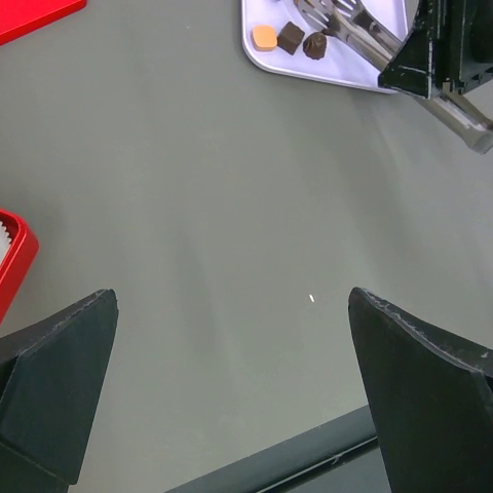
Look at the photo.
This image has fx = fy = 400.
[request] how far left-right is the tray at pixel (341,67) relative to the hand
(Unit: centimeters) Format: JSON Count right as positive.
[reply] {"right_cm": 12.9}
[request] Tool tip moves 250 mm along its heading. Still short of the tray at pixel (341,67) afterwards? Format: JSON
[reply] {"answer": true}
